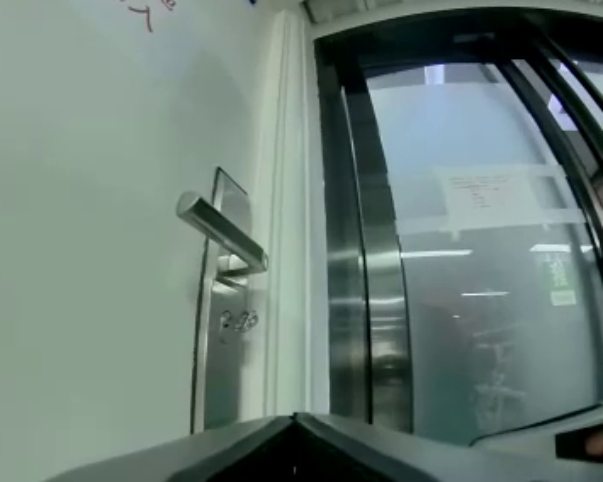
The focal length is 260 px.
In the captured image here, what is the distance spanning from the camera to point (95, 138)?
0.18m

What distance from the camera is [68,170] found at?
15.1cm

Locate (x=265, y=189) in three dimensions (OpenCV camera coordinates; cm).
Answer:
(-5.7, -8.5, 41.7)

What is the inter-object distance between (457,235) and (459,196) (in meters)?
0.13

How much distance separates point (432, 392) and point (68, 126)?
2.617ft

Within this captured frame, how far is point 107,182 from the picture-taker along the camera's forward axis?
18.3cm

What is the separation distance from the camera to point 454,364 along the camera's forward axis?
21.77 inches

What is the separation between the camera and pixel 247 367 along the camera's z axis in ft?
0.95

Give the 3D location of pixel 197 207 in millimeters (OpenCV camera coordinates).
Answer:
(-77, -27, 186)

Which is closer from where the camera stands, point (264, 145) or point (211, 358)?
point (211, 358)

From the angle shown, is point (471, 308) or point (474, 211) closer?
point (471, 308)

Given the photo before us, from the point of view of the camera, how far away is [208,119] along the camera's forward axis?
0.33 meters

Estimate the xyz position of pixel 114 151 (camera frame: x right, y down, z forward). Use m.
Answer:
(-0.160, -0.085, 0.193)

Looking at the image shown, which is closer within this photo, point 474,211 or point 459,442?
point 459,442

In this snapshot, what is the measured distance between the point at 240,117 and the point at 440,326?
65.9cm

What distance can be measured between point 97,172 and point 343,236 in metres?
0.60

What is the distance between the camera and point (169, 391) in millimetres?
189

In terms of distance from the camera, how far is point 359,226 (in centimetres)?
75.0

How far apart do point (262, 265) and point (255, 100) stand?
0.37 m

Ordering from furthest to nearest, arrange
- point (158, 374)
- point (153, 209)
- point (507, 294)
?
point (507, 294) → point (153, 209) → point (158, 374)

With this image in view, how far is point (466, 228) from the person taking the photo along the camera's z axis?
27.08 inches

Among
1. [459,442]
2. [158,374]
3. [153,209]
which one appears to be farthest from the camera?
[459,442]

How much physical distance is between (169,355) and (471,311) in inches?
27.50
